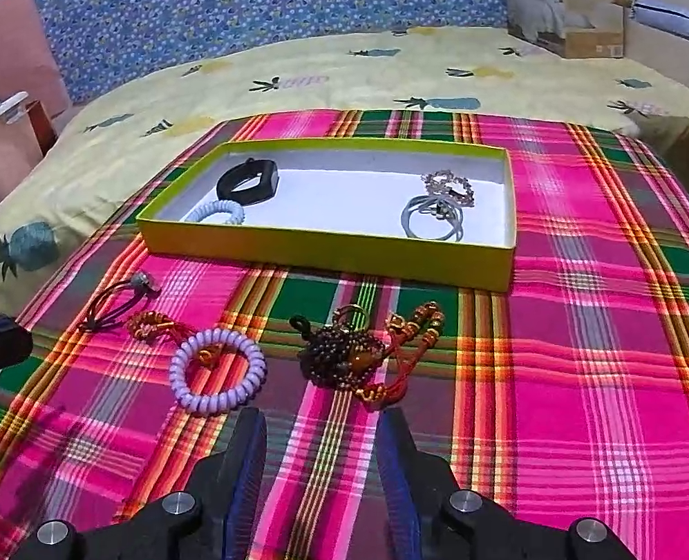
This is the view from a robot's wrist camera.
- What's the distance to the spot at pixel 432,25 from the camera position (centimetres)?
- 140.7 centimetres.
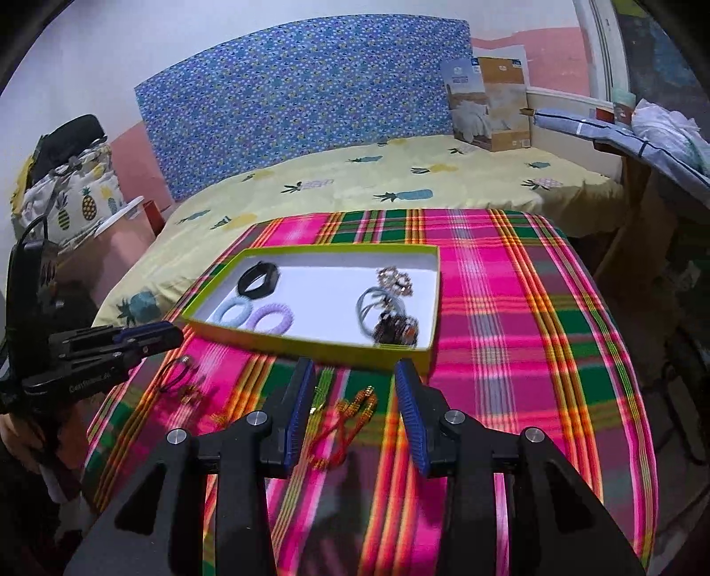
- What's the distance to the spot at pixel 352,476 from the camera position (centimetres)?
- 16.0 centimetres.
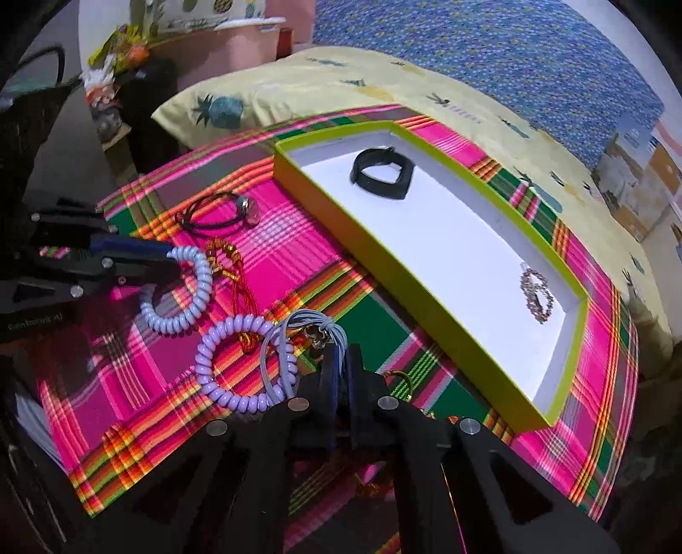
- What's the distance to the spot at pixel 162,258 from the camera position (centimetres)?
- 12.6 centimetres.
